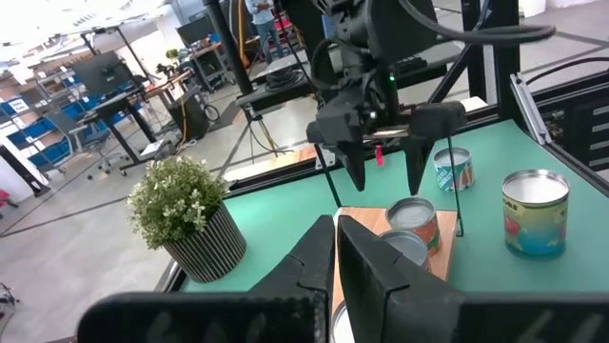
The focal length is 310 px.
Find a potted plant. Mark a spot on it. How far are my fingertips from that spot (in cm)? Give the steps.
Where the fingertips would meet: at (335, 228), depth ~ 11.0 cm
Potted plant: at (181, 218), depth ~ 50.4 cm
Forward = object depth - fingertip depth = 50.4 - 11.0 = 39.4 cm
Right of the fingertips ~ -21.7 cm
Down from the fingertips ~ 5.3 cm
Straight-line distance = sqrt(forward**2 + right**2 + down**2) = sqrt(39.4**2 + (-21.7)**2 + 5.3**2) = 45.3 cm
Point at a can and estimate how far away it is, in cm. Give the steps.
Position in the image: (536, 187)
Opposite edges: (535, 170), (535, 254)
Size in the image = 254 - 170 = 84 px
True size ~ 10.7 cm
Depth = focal length * true size / size in the image = 310 * 10.7 / 84 = 39.5 cm
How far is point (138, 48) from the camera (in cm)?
463.1
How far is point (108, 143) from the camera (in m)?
5.014
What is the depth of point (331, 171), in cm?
75.6
